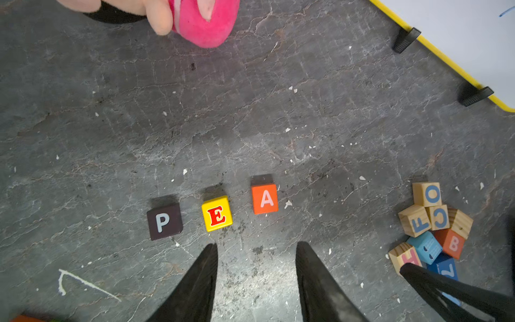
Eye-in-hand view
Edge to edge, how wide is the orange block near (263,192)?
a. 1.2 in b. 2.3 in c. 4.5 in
a. 1.2 in
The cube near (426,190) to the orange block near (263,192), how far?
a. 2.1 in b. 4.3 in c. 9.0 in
c. 9.0 in
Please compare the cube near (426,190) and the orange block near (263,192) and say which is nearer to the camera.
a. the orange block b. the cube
a. the orange block
